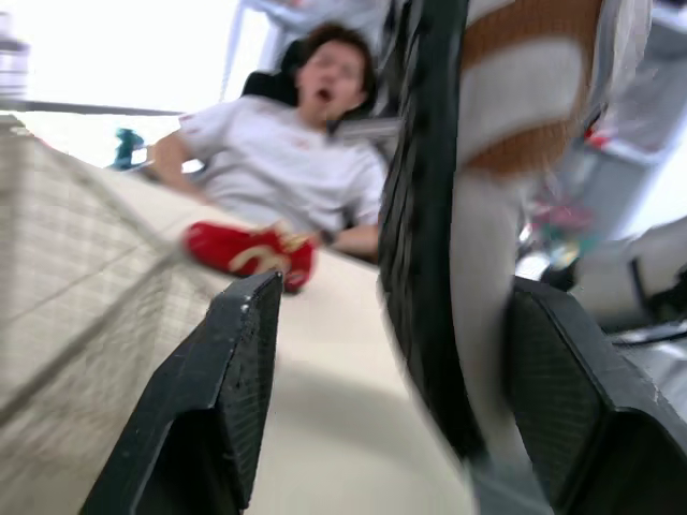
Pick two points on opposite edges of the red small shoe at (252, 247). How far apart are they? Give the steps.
Physical span ≈ 16.6 cm
Endpoints: (188, 228), (313, 267)
Apparent span = √((313 − 188)² + (267 − 228)²) = 131 px
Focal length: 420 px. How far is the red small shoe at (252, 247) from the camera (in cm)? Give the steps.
Distance from the camera = focal length × physical span / apparent span = 420 × 16.6 / 131 = 53.2 cm
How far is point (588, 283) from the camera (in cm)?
31.1
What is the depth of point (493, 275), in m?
0.08
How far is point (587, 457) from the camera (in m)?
0.06
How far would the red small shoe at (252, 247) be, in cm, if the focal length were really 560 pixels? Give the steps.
Distance from the camera = focal length × physical span / apparent span = 560 × 16.6 / 131 = 71.0 cm
